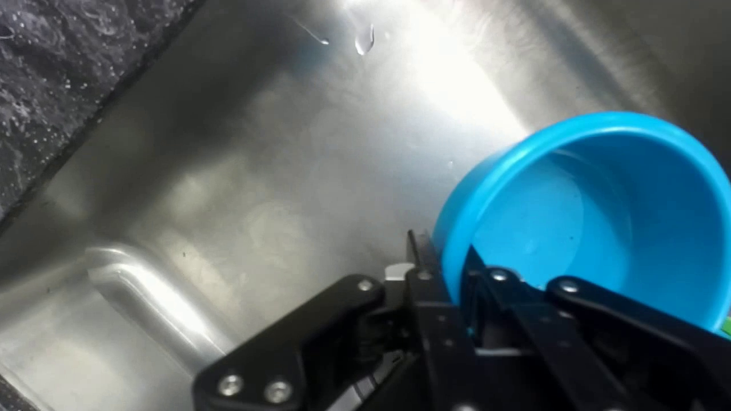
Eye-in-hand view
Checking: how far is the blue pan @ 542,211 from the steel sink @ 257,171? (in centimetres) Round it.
22
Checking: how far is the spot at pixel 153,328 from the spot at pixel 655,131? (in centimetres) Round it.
36
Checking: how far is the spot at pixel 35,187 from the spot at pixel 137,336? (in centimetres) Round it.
18
